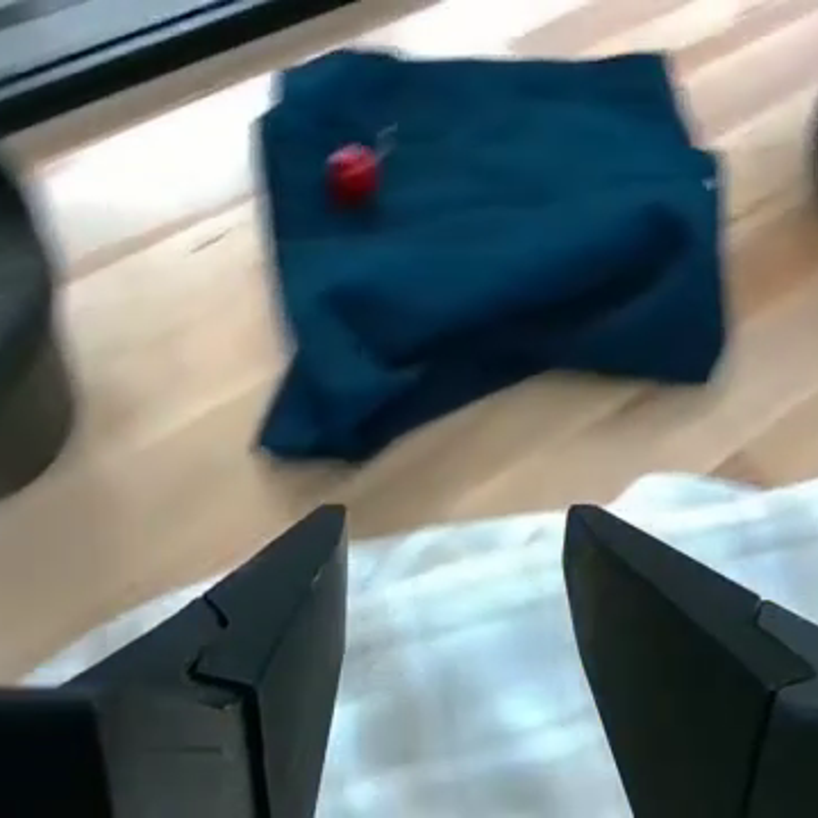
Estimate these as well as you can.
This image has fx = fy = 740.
In the image, the sideways direction toward the navy cloth near column 526, row 260 for the gripper is right.
Moving the navy cloth near column 526, row 260 over to the red cherry requires a horizontal shift in the frame to the left.
